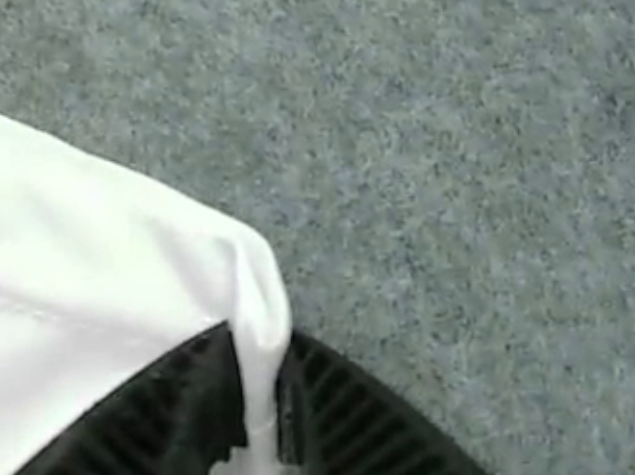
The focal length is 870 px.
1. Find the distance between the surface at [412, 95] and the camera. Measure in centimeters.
Estimated at 21.0 centimeters.
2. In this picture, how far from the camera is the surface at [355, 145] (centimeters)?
Approximately 20.1 centimeters.
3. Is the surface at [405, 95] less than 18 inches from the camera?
Yes
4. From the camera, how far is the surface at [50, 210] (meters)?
Maybe 0.157 meters.
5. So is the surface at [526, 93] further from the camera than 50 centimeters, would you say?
No
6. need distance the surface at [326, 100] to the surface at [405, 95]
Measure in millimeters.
Just about 20 millimeters.
